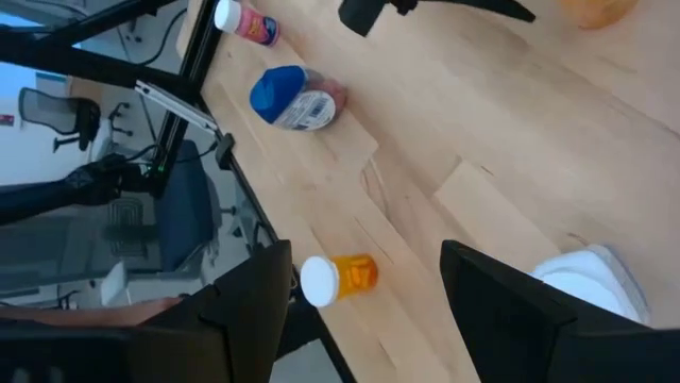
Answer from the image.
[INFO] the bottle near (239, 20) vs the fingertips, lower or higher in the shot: higher
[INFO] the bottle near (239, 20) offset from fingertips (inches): 5.3 to the left / 4.3 up / 15.3 forward
